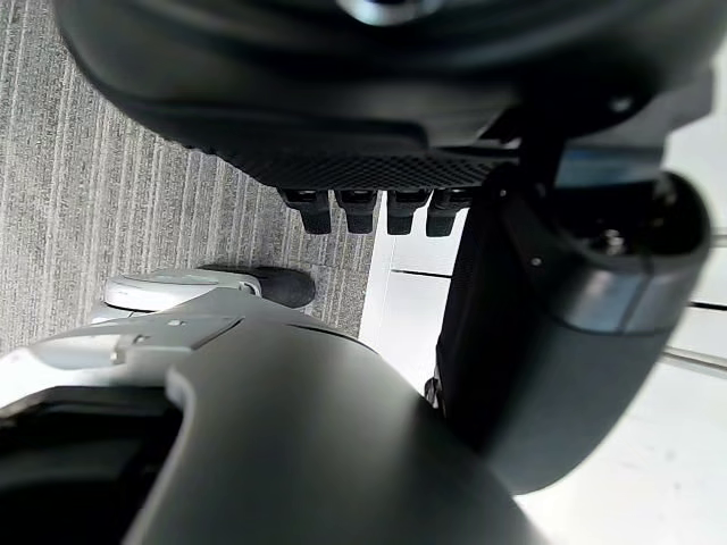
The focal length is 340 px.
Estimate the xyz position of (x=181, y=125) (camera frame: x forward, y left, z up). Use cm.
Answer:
(5.2, 3.1, 2.5)

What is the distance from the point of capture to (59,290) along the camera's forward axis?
0.464 metres

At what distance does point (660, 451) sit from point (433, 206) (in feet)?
0.613

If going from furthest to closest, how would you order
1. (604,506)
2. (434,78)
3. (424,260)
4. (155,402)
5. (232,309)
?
(424,260) > (604,506) > (232,309) > (155,402) > (434,78)

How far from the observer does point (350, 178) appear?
83mm

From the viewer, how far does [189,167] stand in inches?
19.95

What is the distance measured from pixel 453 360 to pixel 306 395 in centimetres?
2.9

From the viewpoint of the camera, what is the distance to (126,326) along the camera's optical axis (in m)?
0.095

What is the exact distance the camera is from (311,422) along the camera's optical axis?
57 millimetres

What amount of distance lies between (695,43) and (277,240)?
567mm

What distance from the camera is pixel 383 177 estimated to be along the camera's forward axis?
81 mm

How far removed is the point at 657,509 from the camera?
17.7 centimetres

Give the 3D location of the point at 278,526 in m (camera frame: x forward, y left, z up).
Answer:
(0.040, 0.012, -0.029)

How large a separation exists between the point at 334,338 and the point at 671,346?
194 millimetres

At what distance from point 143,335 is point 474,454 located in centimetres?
8.6

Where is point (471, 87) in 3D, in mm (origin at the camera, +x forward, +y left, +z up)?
(44, -12, 26)

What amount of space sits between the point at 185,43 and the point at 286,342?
0.064 meters

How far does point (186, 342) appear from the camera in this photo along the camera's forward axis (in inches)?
3.35

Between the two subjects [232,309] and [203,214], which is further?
[203,214]

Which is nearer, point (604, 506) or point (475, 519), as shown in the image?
point (475, 519)

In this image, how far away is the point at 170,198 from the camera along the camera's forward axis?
50.2 cm

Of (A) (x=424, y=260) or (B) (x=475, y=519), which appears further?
(A) (x=424, y=260)

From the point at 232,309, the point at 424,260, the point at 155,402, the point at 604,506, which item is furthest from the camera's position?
the point at 424,260
